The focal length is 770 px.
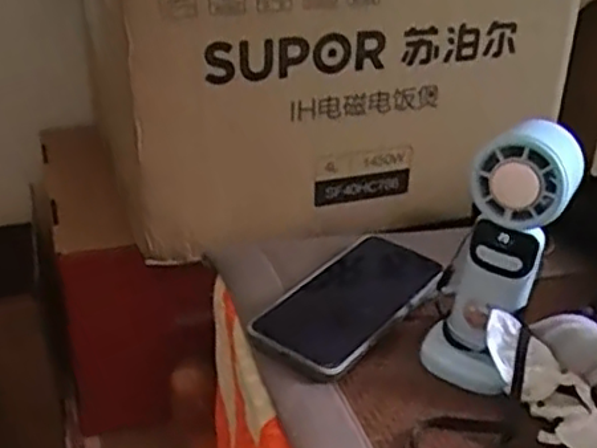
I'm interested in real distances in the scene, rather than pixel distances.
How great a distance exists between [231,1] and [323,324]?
359 mm

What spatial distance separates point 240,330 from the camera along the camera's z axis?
0.55 m

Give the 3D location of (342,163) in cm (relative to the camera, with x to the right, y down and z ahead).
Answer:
(4.1, -5.6, 71.3)

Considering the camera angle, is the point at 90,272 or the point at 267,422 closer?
the point at 267,422

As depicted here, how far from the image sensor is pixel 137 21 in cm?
59.5

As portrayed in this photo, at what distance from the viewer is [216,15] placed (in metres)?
0.61

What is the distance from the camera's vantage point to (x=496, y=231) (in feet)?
1.65

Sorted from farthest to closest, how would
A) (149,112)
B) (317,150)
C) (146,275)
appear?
(146,275), (317,150), (149,112)

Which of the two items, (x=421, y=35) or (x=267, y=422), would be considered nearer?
(x=267, y=422)

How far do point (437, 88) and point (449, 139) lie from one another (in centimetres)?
5.8

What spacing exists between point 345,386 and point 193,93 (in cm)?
27.3

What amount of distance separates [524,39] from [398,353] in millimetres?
346

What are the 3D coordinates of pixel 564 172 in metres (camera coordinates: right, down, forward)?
(0.155, -0.030, 0.450)

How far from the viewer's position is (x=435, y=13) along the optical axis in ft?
2.19

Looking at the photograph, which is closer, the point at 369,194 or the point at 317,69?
the point at 317,69

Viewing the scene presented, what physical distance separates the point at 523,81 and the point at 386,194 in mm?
168

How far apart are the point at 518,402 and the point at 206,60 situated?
0.35 metres

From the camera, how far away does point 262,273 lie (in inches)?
23.22

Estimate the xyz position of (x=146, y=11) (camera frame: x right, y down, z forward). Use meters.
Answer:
(-0.115, -0.161, 0.583)

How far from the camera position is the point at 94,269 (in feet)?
2.53

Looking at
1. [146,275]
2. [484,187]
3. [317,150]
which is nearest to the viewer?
[484,187]

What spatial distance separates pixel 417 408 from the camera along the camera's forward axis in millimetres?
490

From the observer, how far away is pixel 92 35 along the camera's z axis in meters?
0.78
